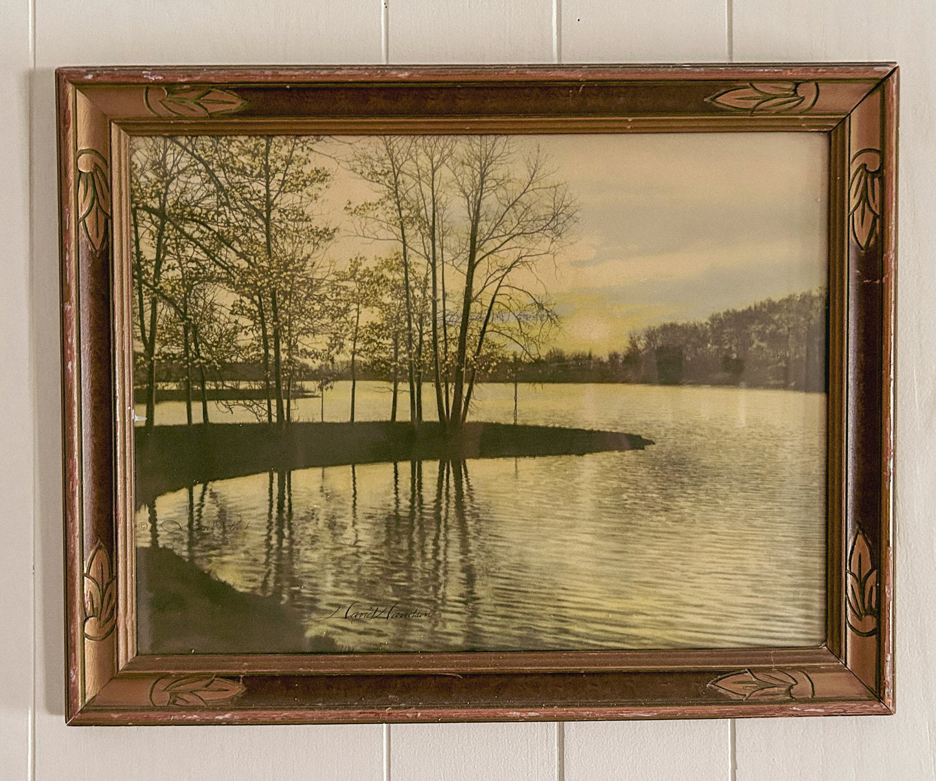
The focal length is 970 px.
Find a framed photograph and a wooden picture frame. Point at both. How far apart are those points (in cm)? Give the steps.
Framed photograph: pixel (479, 389), depth ≈ 54.0 cm
Wooden picture frame: pixel (473, 675), depth ≈ 53.9 cm
Gap across the image ≈ 15.8 cm
Depth gap = 54.0 − 53.9 = 0.1 cm
Distance = √(gap across the image² + depth gap²) = √(15.8² + 0.1²) = 15.8 cm
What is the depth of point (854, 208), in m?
0.54
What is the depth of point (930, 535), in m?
0.56
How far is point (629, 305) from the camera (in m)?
0.54
